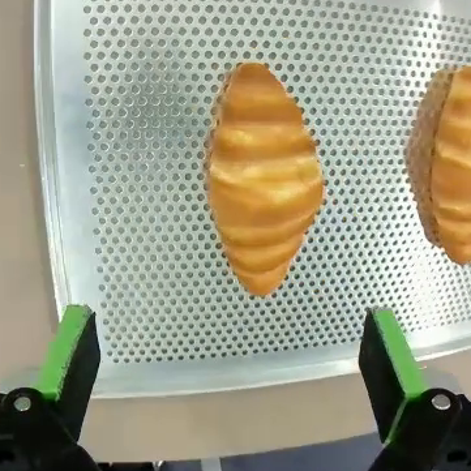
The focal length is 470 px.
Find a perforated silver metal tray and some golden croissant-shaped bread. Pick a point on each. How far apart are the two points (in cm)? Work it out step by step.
Perforated silver metal tray: pixel (142, 30), depth ~ 27.3 cm
Golden croissant-shaped bread: pixel (264, 168), depth ~ 26.0 cm
Offset in the image plane ~ 11.1 cm
Depth offset = 27.3 - 26.0 = 1.3 cm
Total distance = sqrt(offset in the image plane**2 + depth offset**2) = sqrt(11.1**2 + 1.3**2) = 11.2 cm
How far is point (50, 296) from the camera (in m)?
0.311
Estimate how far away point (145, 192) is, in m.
0.298
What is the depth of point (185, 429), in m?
0.364
